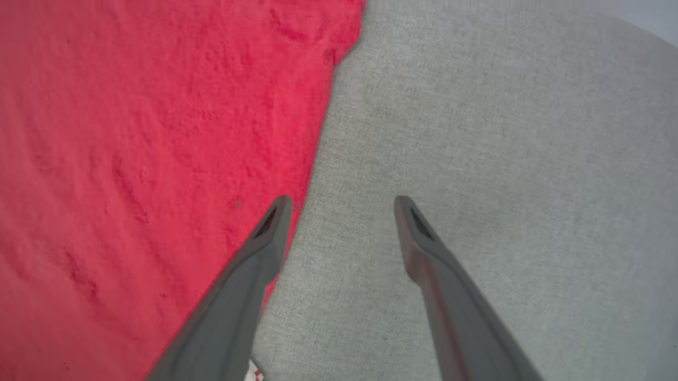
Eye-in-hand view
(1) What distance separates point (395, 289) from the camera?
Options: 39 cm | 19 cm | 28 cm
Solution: 19 cm
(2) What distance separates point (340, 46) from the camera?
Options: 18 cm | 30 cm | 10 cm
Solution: 18 cm
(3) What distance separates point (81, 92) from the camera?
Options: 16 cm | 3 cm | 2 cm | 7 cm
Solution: 16 cm
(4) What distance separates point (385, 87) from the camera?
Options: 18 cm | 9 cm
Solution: 18 cm
